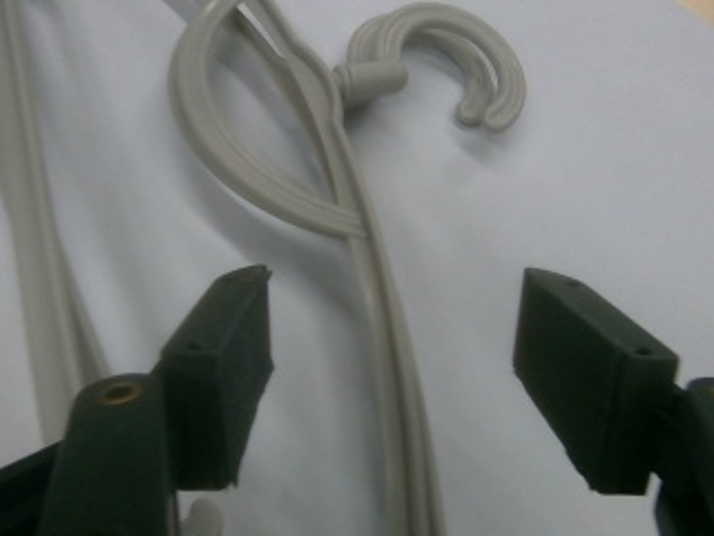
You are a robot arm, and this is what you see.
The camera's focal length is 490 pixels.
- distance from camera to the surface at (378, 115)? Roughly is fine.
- 20 cm from the camera.
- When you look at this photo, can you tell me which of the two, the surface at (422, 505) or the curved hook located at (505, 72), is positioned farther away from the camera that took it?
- The curved hook located at (505, 72), by depth.
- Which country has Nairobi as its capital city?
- Kenya
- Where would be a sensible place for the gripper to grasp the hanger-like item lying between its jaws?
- By its long, thin bar
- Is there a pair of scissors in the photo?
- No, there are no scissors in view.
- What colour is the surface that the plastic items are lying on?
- White
